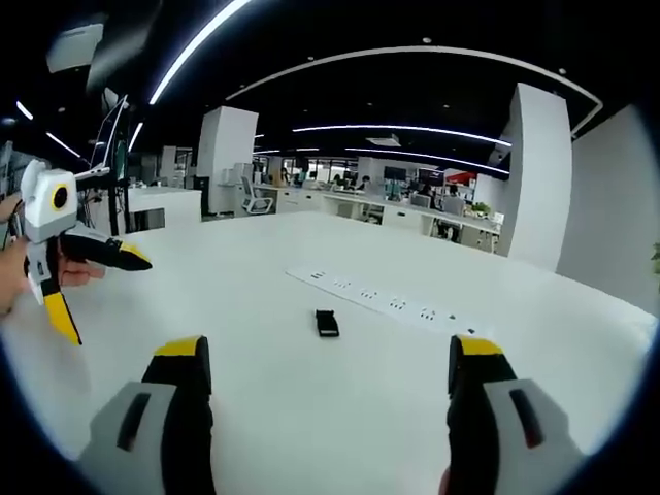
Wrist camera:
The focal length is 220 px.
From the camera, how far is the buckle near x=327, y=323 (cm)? 20.6 cm
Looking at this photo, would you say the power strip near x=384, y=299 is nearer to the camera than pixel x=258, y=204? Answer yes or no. yes
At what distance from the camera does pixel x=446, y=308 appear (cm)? 25.5 cm
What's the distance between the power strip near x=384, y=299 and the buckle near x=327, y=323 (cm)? 10.0 cm
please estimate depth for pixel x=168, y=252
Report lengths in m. 0.333 m
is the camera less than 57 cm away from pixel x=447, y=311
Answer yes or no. yes
